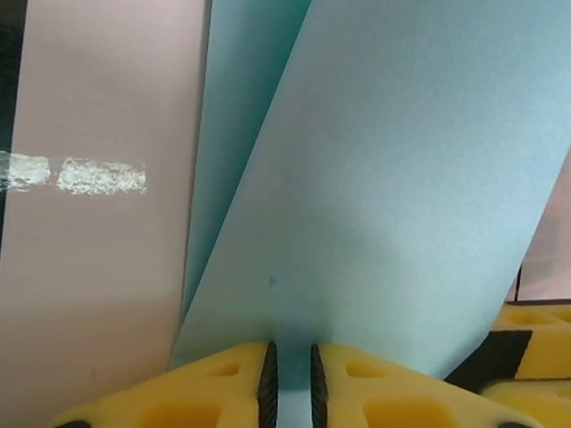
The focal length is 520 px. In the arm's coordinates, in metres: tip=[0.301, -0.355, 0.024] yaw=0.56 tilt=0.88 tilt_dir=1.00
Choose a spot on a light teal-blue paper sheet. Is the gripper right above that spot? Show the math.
Light teal-blue paper sheet: at (434, 90)
Spot straight below the gripper: (276, 359)
Error right in the image ~ 0.027 m
Error up in the image ~ 0.050 m
Image right, in the arm's axes = (cos(yaw), sin(yaw)) = (cos(0.56), sin(0.56)) = (0.847, 0.531)
Image up, in the arm's axes = (-sin(yaw), cos(yaw)) = (-0.531, 0.847)
Move = error right * image right + error up * image up = 0.027 * (0.847, 0.531) + 0.050 * (-0.531, 0.847) = (-0.004, 0.057) m
New position = tip + move = (0.301, -0.355) + (-0.004, 0.057) = (0.297, -0.298) m
Distance to move = sqrt((-0.004)**2 + 0.057**2) = 0.057 m
Lined up (within 0.02 m)? 0.057 >= 0.02, so no
